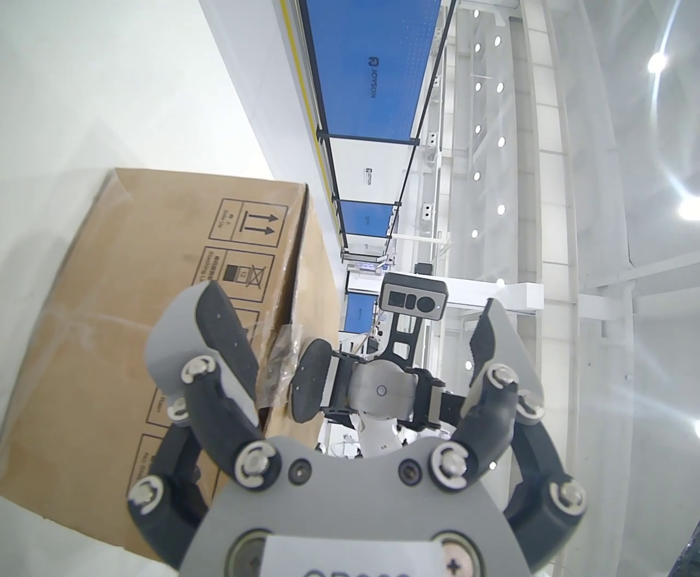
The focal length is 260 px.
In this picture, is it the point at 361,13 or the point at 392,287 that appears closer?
the point at 392,287

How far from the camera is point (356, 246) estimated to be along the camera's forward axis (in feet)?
19.615

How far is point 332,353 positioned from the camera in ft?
0.682

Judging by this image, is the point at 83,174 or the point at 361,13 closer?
the point at 83,174

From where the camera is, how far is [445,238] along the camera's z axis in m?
8.023

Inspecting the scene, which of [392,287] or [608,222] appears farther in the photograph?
[608,222]

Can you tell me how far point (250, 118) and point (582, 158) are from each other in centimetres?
725.5

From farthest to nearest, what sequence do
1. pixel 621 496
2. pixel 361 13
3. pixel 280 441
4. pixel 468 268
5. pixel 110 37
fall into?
pixel 468 268 > pixel 621 496 > pixel 361 13 > pixel 110 37 > pixel 280 441

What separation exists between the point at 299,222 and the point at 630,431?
6032mm

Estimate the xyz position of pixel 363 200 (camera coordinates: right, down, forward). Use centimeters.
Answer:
(11.4, -138.0, 406.8)

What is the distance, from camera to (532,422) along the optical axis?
0.072 m

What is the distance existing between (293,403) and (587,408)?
21.376 feet

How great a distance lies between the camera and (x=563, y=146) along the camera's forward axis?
6.075 metres

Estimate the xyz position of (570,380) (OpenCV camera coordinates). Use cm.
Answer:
(437.5, 188.9, 512.5)

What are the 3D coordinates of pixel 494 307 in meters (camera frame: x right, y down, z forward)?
(0.056, 0.008, 0.106)

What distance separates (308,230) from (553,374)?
6712 millimetres

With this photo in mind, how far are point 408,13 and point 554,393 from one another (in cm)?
644.8

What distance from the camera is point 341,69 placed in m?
2.116

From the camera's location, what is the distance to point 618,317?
171.34 inches

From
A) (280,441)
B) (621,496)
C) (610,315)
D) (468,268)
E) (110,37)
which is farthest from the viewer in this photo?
(468,268)

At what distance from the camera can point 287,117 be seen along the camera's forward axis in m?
2.008

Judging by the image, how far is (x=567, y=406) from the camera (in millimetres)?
5046

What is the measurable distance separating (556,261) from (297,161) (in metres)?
6.001
